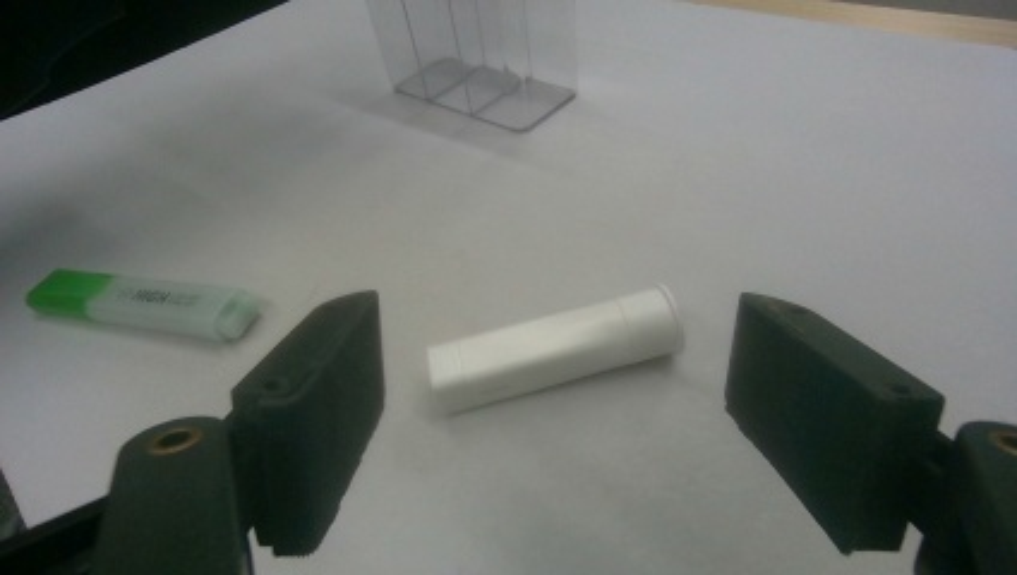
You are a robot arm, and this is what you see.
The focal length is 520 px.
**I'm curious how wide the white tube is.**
2.4 cm

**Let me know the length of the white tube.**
8.8 cm

